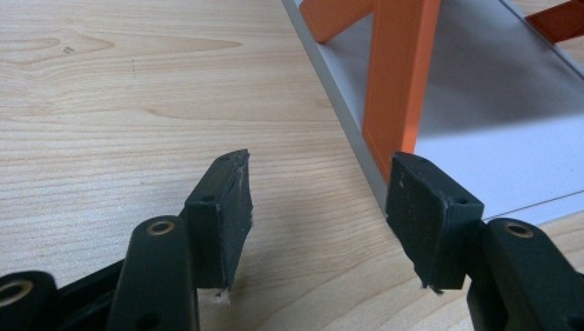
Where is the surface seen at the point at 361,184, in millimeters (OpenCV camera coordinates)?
(36, 10, 151)

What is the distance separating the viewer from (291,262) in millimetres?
123

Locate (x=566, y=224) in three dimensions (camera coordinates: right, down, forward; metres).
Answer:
(0.156, 0.033, 0.167)

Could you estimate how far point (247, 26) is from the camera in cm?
19.9

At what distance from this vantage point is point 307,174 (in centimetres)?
14.8

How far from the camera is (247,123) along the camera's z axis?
156mm

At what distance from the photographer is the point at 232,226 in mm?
80

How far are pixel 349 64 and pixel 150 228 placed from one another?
6.06 inches

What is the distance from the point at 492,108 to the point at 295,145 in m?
0.141

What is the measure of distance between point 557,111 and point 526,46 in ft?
0.256

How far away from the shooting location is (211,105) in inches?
6.18

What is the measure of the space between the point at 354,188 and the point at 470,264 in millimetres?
78

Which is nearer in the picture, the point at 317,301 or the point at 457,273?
the point at 457,273

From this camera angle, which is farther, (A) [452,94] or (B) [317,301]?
(A) [452,94]

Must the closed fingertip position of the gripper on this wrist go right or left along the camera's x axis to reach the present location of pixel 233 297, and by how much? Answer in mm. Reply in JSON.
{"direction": "left", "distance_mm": 32}

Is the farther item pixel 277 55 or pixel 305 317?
pixel 277 55

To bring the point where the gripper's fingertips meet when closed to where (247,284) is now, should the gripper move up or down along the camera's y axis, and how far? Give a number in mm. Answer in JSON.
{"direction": "down", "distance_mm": 39}

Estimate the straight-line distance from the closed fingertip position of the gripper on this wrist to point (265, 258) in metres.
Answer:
0.039

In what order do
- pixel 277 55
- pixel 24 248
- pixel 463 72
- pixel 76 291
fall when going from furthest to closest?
1. pixel 463 72
2. pixel 277 55
3. pixel 24 248
4. pixel 76 291

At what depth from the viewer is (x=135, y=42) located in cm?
17.0

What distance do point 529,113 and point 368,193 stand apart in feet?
0.477

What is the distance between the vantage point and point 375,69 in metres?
0.137

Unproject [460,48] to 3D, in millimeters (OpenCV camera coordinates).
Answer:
(132, -90, 229)

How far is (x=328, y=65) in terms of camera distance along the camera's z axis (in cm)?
17.8

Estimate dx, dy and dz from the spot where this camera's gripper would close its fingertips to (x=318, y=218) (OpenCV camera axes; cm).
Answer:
(0.2, 1.8, 2.4)

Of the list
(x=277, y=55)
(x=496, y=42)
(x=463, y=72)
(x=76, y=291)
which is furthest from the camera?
(x=496, y=42)

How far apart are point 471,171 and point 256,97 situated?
0.411 ft
